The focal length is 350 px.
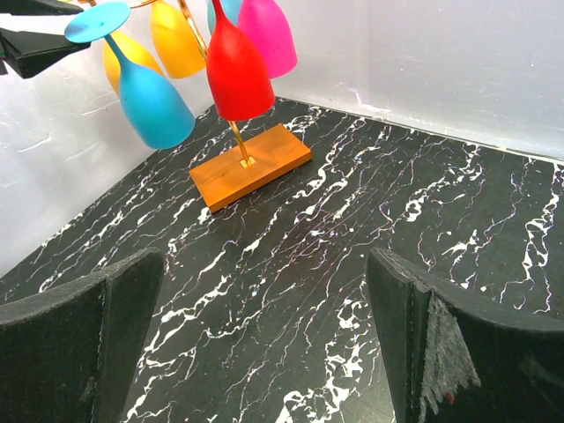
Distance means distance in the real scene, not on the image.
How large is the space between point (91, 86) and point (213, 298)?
48.5 cm

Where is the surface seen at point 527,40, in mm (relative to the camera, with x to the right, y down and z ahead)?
(337, -239, 471)

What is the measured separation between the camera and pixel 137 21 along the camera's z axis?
68.4 cm

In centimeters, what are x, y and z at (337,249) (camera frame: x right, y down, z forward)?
(8.0, 5.1, 51.0)

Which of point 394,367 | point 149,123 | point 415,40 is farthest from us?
point 415,40

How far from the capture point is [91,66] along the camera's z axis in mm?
653

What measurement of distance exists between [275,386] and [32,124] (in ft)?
1.991

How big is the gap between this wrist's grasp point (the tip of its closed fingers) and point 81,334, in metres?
0.078

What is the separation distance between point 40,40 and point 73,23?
0.040 meters

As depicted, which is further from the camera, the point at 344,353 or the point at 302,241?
the point at 302,241

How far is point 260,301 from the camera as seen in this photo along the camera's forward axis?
19.00 inches

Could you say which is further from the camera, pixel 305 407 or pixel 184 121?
pixel 184 121

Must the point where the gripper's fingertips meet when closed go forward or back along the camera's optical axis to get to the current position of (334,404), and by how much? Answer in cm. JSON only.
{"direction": "forward", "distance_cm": 23.2}

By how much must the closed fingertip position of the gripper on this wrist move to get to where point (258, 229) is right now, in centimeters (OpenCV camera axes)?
(-3.1, 0.7, 41.9)

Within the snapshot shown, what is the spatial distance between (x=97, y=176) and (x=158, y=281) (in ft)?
2.253

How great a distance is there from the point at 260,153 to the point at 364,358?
408mm

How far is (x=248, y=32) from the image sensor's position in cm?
47.7

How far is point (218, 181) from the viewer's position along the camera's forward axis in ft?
2.093

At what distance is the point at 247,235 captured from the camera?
56.6 cm

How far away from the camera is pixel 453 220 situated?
0.498m

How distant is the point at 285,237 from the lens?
0.546m

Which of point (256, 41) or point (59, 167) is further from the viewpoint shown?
point (59, 167)

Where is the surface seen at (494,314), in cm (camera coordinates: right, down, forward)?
(4.7, 2.2, 7.6)

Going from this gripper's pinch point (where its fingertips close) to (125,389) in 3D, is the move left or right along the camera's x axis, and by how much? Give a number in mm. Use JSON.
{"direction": "left", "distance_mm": 43}

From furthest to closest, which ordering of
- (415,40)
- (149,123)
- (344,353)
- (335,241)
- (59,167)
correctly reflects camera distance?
1. (59,167)
2. (415,40)
3. (335,241)
4. (149,123)
5. (344,353)

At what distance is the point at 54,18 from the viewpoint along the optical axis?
0.581 m

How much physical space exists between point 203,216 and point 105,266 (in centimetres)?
18.7
